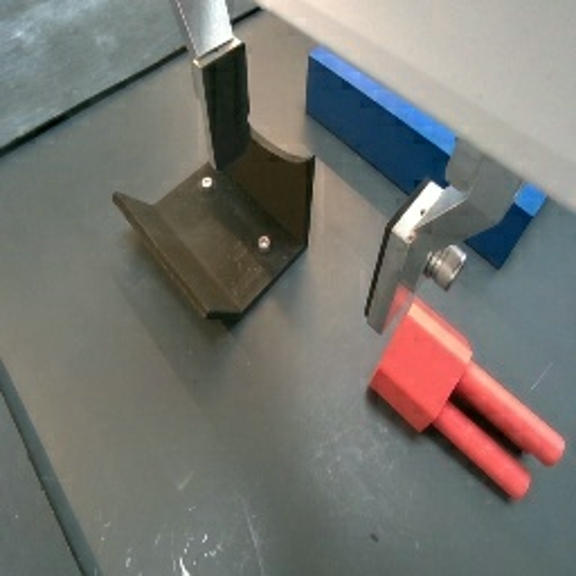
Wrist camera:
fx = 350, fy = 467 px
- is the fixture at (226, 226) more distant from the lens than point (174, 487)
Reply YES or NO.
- YES
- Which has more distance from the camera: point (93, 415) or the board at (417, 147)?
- The board at (417, 147)
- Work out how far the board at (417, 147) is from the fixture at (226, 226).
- 17.3 centimetres
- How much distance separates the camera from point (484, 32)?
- 5.7 centimetres
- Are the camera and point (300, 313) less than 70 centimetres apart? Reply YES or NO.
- YES
